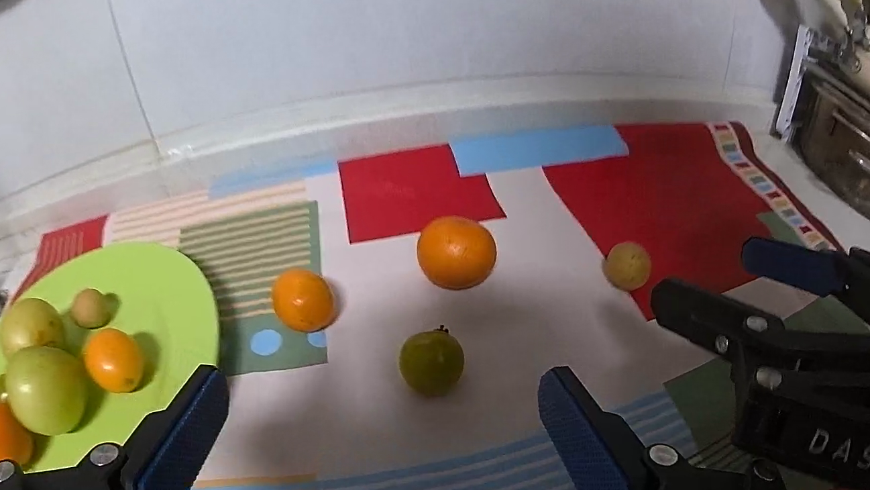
the green fruit at pixel (430,360), width
I need it in inches. Use a full sentence. The physical width of the green fruit at pixel (430,360) comes out to 1.1 inches.
Checking: how far is the green fruit at pixel (430,360) from the lime green plate at pixel (166,284) in inches? Use a full sentence. The distance from the green fruit at pixel (430,360) to the lime green plate at pixel (166,284) is 6.5 inches.
How far away does the yellowish fruit at pixel (627,264) sit from the point where this was shot in inches? Use a full sentence. Looking through the camera, the yellowish fruit at pixel (627,264) is about 7.7 inches away.
